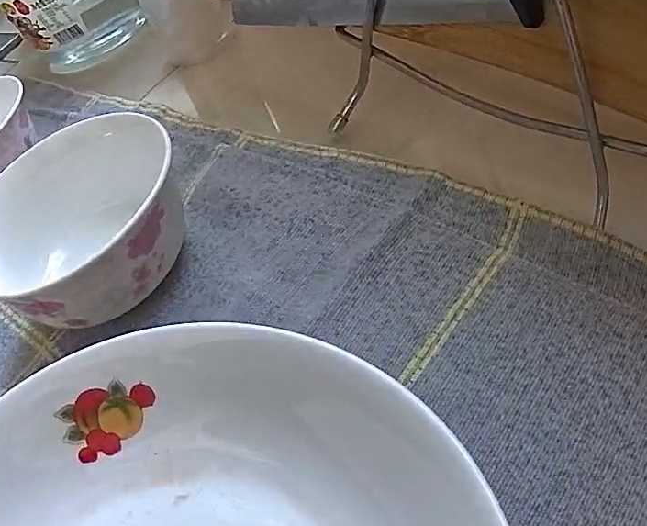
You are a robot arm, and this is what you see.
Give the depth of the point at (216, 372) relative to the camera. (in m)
Around 0.161 m
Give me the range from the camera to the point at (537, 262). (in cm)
Around 26.1 cm
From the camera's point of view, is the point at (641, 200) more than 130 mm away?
Yes
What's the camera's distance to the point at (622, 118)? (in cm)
Around 25.1 cm
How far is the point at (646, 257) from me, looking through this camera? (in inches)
Around 9.7 in
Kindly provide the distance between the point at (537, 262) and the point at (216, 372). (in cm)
Around 15.1 cm
